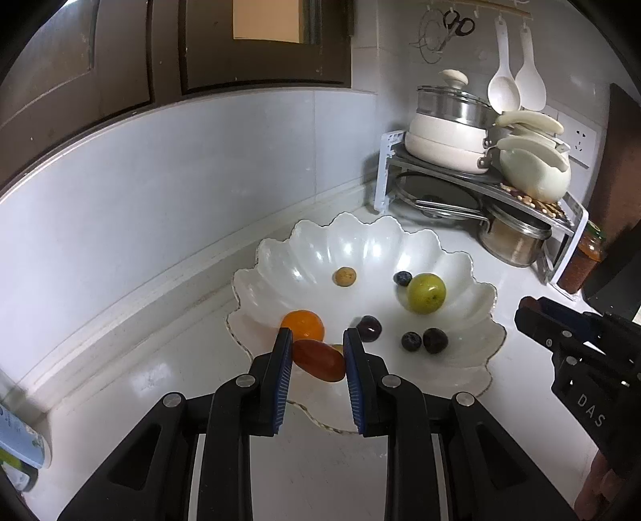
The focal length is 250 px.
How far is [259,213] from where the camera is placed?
34.2cm

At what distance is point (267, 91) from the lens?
25.0 cm

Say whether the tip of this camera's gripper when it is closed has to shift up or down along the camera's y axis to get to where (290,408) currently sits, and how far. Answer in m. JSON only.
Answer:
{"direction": "down", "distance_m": 0.094}

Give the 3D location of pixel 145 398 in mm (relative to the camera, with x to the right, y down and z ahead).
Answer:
(-192, 140, 197)

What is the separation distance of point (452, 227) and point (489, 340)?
33.8 cm

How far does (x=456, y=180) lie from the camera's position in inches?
13.35

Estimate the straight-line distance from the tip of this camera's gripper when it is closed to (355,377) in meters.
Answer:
0.050

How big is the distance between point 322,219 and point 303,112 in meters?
0.192

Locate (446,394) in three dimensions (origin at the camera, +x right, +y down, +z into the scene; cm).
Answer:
(11.0, 10.4, 17.0)

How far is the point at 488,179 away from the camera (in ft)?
1.091

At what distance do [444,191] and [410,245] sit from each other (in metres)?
0.280

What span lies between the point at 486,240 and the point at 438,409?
1.470 feet

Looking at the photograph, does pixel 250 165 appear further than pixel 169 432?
Yes

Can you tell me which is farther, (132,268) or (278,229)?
(278,229)

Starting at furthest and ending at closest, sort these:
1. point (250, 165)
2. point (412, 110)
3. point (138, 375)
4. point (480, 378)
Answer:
point (412, 110)
point (250, 165)
point (138, 375)
point (480, 378)

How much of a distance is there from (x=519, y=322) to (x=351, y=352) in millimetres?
126

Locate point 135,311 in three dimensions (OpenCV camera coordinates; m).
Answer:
(-0.222, 0.048, 0.237)

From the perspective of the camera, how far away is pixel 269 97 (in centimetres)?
25.5

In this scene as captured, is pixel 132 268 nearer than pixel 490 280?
Yes

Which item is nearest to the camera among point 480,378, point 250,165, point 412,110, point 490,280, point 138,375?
point 480,378

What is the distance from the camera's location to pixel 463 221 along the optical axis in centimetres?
48.1

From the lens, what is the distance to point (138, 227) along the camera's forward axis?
214 millimetres

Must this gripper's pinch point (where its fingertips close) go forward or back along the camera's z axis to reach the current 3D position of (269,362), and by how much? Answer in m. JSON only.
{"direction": "back", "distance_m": 0.043}

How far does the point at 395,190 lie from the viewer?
0.461 m

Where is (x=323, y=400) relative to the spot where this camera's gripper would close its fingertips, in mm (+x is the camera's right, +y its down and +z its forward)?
(5, 73, 58)

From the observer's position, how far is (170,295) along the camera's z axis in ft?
0.884

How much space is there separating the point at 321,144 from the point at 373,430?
398mm
